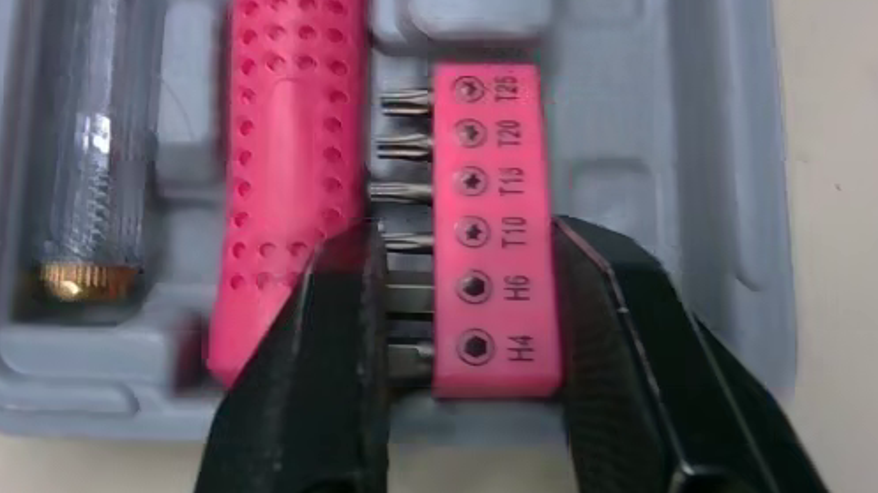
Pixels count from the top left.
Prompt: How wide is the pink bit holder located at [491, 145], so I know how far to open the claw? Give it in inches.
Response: The pink bit holder located at [491, 145]: about 0.6 inches.

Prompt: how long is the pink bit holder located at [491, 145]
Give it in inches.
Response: About 1.8 inches, I think.

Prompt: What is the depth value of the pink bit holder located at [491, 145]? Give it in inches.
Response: Roughly 3.8 inches.

